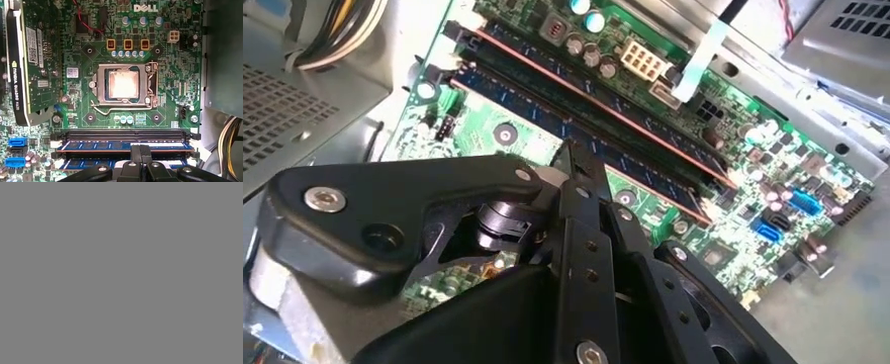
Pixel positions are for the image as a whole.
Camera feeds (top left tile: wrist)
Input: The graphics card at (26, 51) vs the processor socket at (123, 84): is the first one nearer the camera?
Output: Yep
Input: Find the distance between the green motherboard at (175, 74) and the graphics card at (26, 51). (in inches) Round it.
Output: My estimate is 6 in.
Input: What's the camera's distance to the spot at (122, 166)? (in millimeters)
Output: The spot at (122, 166) sits about 119 mm away.
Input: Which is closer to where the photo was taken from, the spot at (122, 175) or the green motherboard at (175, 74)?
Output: the spot at (122, 175)
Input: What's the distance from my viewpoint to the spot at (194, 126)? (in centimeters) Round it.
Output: About 21 cm from the camera.
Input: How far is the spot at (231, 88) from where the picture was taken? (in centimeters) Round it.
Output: The spot at (231, 88) sits about 17 cm away.
